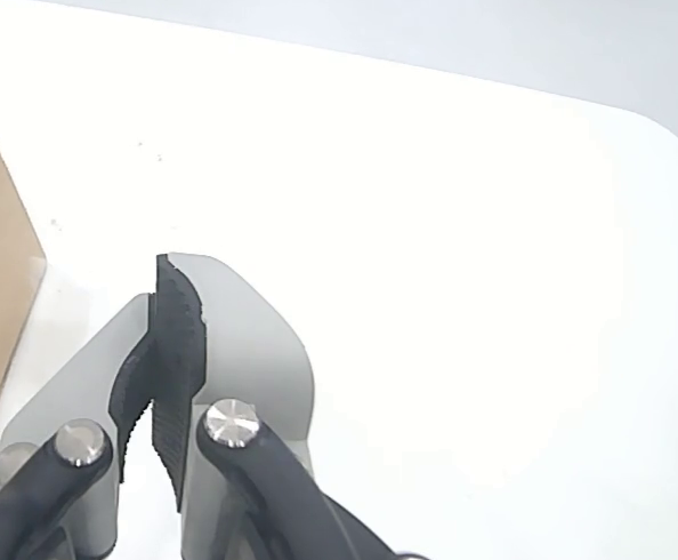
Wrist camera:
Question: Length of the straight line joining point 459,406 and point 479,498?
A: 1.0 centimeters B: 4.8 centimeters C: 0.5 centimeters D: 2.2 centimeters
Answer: B

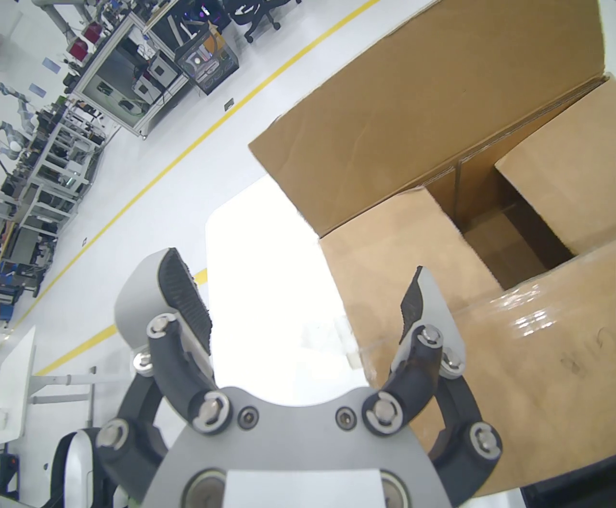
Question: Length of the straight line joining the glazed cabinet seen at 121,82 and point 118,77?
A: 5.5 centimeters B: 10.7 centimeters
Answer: A

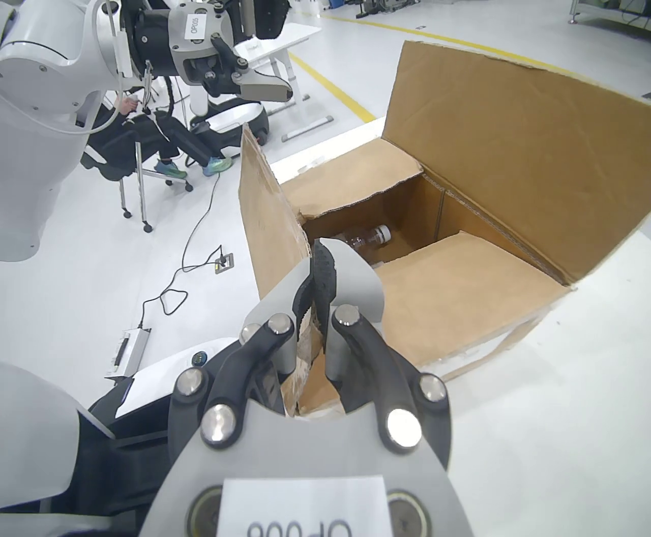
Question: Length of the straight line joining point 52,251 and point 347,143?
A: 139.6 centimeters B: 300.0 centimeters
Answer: B

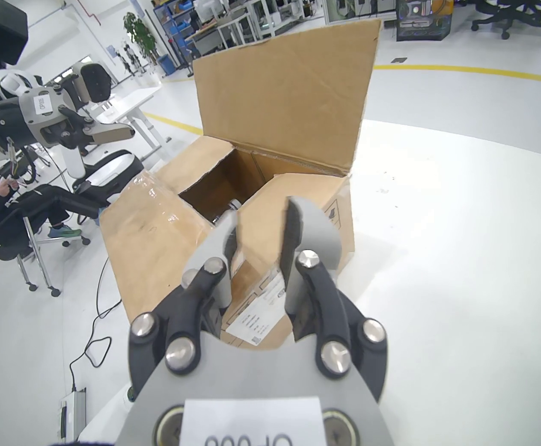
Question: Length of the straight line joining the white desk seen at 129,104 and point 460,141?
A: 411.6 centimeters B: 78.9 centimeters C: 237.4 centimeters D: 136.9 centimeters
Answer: C

